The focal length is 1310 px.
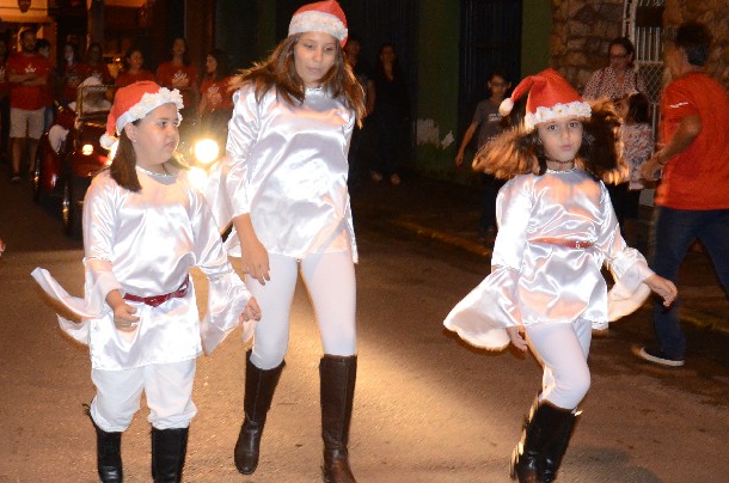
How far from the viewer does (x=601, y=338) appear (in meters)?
8.68

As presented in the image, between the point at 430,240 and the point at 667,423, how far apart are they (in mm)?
6505

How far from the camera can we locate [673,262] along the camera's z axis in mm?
7886

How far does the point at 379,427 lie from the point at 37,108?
11553 millimetres

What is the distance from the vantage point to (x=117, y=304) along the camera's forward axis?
450 cm

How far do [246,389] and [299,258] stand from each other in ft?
2.22

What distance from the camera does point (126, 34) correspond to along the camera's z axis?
56546 mm

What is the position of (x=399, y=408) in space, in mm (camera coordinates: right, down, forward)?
(171, 835, 6719)

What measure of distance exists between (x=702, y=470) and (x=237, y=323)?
2191mm

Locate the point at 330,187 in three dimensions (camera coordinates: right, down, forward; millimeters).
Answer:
(-136, -215, 5196)

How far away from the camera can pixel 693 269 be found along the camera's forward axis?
11163 millimetres

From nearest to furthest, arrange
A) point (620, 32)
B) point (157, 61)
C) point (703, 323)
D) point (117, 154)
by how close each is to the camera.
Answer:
1. point (117, 154)
2. point (703, 323)
3. point (620, 32)
4. point (157, 61)

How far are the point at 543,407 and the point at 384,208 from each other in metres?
9.92

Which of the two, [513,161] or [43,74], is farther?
[43,74]

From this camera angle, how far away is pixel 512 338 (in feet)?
16.9

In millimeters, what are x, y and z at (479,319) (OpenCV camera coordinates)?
(441, 300, 5182)

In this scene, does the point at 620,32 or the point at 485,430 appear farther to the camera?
the point at 620,32

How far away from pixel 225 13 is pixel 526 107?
22.1m

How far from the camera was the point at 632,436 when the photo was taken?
638cm

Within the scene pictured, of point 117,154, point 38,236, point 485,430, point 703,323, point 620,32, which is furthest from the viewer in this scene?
point 620,32

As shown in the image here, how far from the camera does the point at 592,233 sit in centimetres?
506

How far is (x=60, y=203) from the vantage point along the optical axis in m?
13.6

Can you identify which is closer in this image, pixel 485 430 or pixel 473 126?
pixel 485 430
